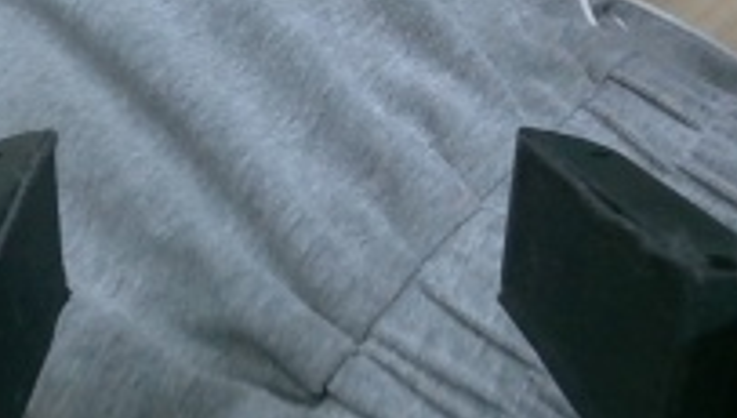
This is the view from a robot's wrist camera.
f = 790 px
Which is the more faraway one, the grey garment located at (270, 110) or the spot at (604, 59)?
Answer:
the spot at (604, 59)
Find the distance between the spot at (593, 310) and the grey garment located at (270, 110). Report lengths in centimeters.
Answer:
about 10.1cm
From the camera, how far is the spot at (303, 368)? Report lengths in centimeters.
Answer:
about 14.7cm
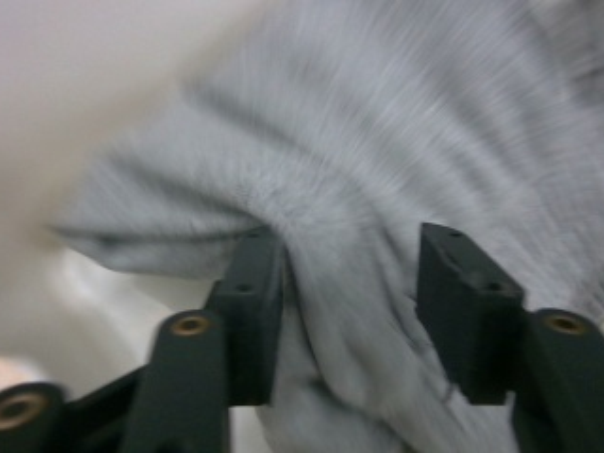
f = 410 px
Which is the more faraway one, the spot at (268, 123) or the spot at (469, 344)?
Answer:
the spot at (268, 123)
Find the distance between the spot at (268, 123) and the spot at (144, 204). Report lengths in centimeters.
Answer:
about 5.2cm
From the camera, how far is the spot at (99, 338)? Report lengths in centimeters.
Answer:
about 16.3cm
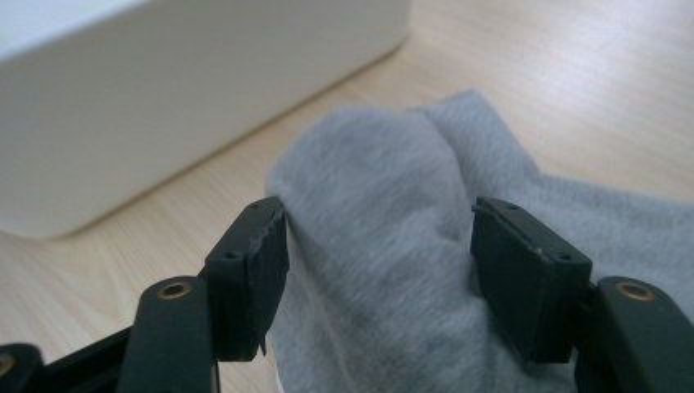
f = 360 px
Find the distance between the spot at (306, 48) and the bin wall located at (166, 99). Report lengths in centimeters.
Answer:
about 7.3cm
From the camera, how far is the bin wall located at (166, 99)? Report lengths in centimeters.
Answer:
about 15.5cm
